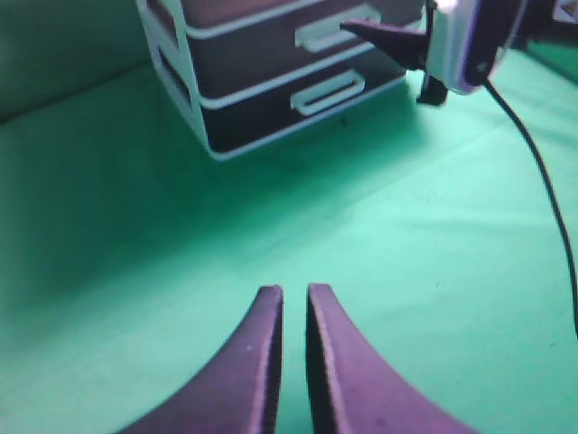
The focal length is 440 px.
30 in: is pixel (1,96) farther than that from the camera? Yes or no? No.
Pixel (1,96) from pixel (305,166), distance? 17.0 in.
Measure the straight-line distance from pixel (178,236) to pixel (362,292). 9.0 in.
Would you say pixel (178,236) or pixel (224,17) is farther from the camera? Pixel (178,236).
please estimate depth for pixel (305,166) 23.9 in.
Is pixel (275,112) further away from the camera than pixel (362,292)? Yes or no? Yes.
